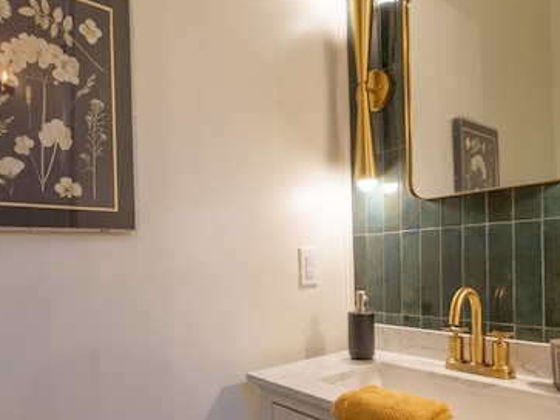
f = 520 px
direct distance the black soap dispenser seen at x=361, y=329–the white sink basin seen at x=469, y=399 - 0.30 metres
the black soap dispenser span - 0.17 metres
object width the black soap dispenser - 0.07 metres
